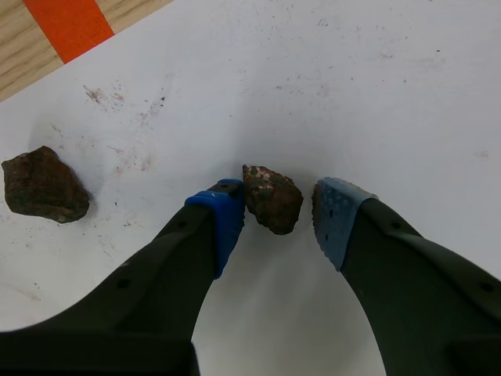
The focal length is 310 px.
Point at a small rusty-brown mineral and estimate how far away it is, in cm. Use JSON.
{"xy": [42, 188], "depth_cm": 10.2}
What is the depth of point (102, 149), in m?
0.11
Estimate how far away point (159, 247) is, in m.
0.09
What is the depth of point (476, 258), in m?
0.13
